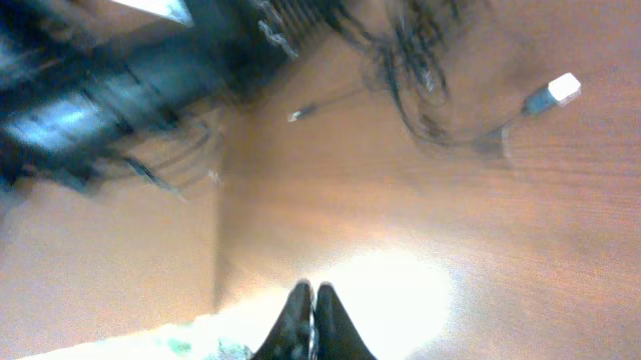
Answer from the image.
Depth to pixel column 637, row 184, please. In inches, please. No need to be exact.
From the viewpoint of this photo, pixel column 637, row 184 is 9 inches away.
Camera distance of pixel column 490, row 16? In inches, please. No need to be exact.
Pixel column 490, row 16 lies at roughly 13 inches from the camera.
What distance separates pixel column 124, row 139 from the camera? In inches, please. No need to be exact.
Measured from the camera, pixel column 124, row 139 is 7 inches away.
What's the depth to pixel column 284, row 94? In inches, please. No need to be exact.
Looking through the camera, pixel column 284, row 94 is about 26 inches away.
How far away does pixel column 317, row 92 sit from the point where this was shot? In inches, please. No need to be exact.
The z-distance from the camera to pixel column 317, row 92 is 22 inches.
